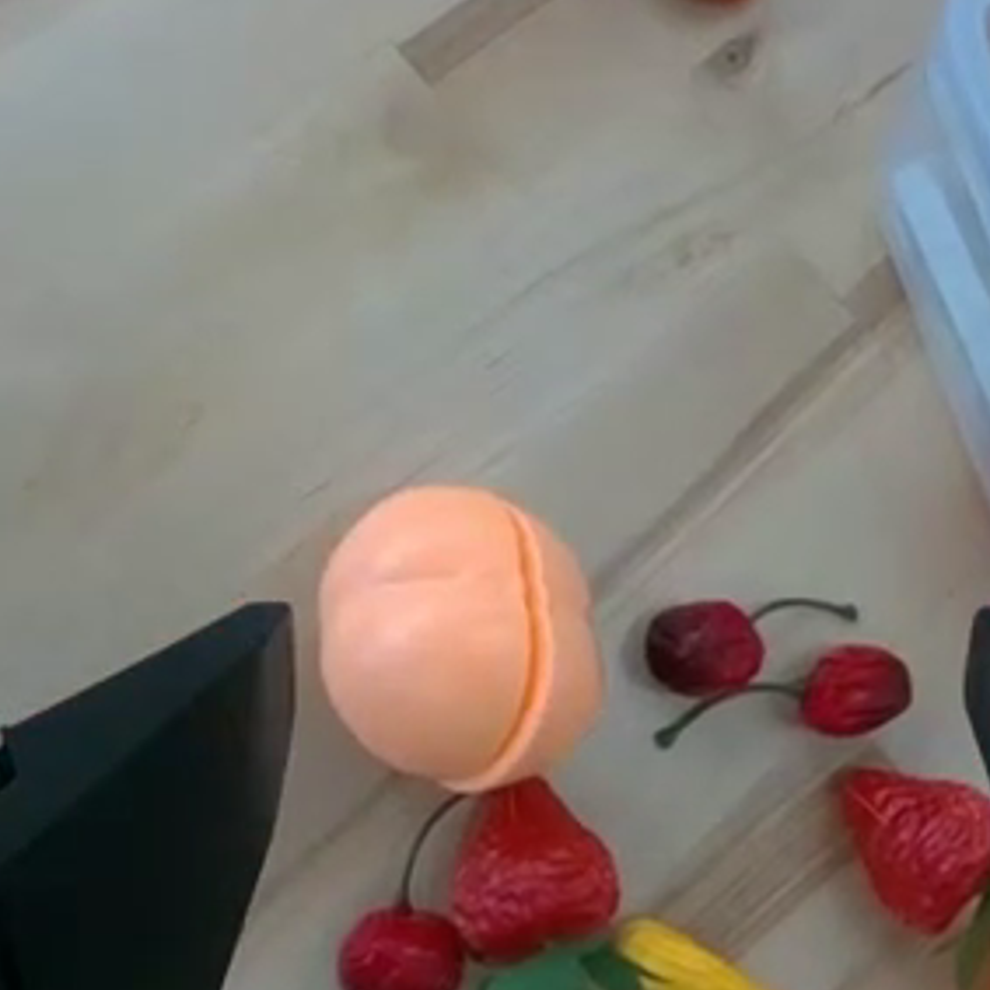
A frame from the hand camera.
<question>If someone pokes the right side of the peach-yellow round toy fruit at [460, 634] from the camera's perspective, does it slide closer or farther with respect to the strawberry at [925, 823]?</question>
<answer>farther</answer>
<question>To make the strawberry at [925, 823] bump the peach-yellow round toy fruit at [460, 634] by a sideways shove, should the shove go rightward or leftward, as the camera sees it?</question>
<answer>leftward</answer>
